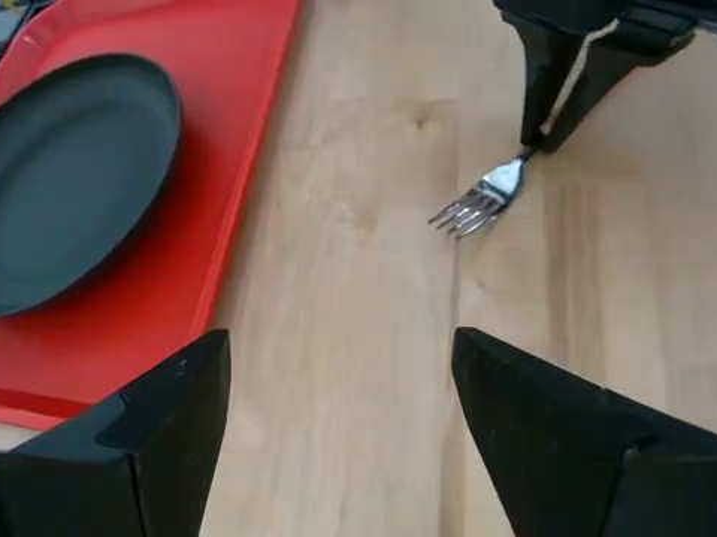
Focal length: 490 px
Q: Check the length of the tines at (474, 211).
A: About 5.9 cm
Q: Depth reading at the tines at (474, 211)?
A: About 28.1 cm
